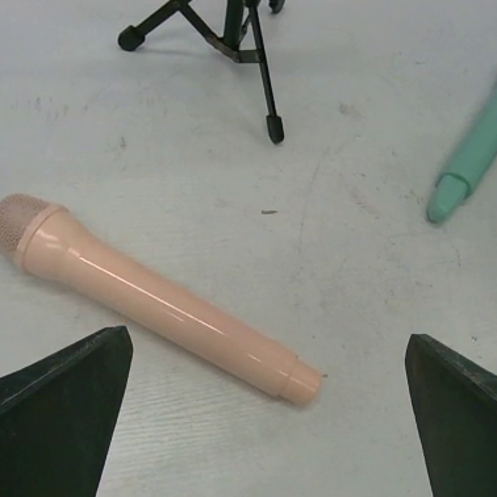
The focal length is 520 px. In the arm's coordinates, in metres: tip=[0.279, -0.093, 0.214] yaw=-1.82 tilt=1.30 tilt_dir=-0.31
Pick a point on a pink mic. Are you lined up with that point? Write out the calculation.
Pink mic: pixel (159, 308)
Where the gripper would land if it went straight down: (215, 433)
Gap right in the image ≈ -0.041 m
Gap up in the image ≈ 0.070 m
Image right, in the arm's axes = (cos(yaw), sin(yaw)) = (cos(-1.82), sin(-1.82)) = (-0.247, -0.969)
Image up, in the arm's axes = (-sin(yaw), cos(yaw)) = (0.969, -0.247)
Move = gap right · image right + gap up · image up = -0.041 · (-0.247, -0.969) + 0.070 · (0.969, -0.247) = (0.078, 0.022) m
Goal = tip + move = (0.279, -0.093) + (0.078, 0.022) = (0.357, -0.071) m
Length of the move = √(0.078² + 0.022²) = 0.081 m
Lined up (within 0.02 m)? 0.081 ≥ 0.02, so no
